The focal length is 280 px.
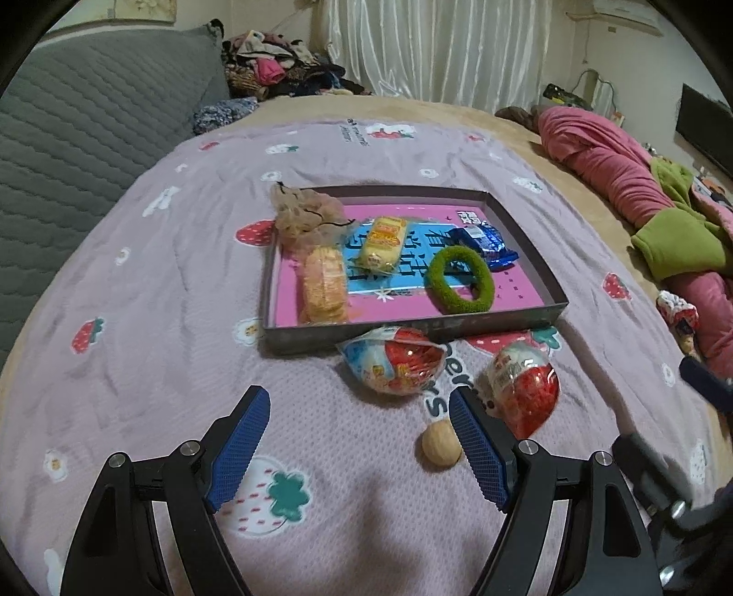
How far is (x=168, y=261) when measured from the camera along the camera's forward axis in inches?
11.60

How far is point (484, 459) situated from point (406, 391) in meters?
0.120

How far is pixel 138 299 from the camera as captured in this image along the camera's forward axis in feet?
0.826

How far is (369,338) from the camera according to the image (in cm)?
20.2

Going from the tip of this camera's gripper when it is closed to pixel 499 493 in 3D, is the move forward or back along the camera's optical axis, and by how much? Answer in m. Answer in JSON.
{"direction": "back", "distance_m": 0.068}

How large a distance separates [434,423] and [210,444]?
0.492ft

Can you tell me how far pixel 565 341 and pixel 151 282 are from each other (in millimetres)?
479

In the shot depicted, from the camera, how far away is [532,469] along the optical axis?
6.1 cm

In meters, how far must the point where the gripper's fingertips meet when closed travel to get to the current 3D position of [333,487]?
0.089

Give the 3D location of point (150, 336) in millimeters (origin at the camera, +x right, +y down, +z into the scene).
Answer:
(-211, 22, 225)

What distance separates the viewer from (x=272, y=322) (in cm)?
23.7

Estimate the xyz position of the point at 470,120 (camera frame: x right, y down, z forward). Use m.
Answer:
(0.464, -0.828, 0.938)

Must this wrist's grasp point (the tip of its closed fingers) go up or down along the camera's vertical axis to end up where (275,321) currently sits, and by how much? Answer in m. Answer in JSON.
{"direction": "up", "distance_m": 0.028}

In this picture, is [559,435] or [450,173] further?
[450,173]

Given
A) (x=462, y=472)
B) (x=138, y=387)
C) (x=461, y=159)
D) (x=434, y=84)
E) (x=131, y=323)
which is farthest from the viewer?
(x=434, y=84)

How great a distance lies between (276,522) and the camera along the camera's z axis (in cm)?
14.1

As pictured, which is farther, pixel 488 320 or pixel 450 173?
pixel 450 173

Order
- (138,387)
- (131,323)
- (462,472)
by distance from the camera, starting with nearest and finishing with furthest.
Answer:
(462,472), (138,387), (131,323)

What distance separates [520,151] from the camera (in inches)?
27.09

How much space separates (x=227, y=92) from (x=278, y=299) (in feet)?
5.183

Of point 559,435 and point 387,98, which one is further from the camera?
point 387,98

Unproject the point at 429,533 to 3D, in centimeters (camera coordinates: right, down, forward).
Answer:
(4.4, 14.3, 14.0)

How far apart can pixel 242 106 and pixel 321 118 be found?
0.536 meters

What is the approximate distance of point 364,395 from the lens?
21.3cm

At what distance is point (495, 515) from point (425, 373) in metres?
0.119

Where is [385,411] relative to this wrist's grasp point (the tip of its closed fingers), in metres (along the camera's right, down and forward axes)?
(0.017, 0.039, 0.074)

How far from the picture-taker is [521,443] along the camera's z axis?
73 millimetres
